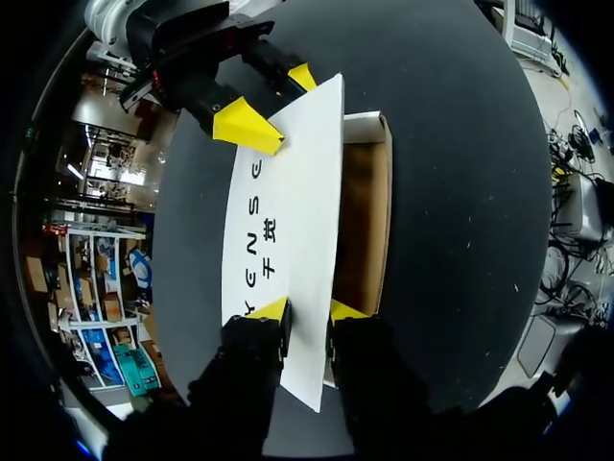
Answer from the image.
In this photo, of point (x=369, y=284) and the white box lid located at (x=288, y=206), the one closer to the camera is the white box lid located at (x=288, y=206).
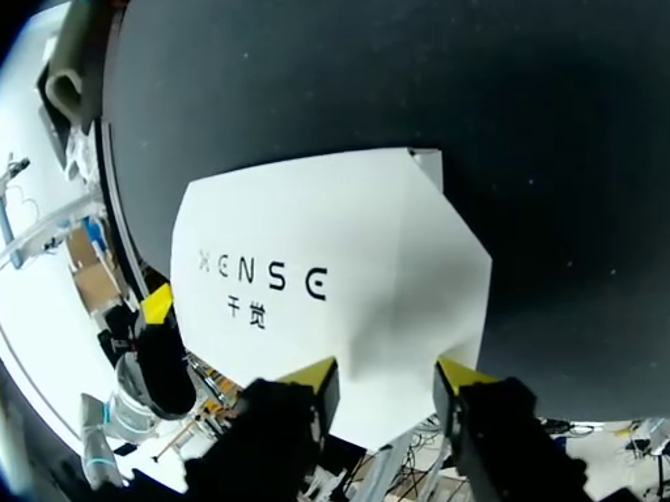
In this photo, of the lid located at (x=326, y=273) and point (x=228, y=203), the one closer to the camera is the lid located at (x=326, y=273).
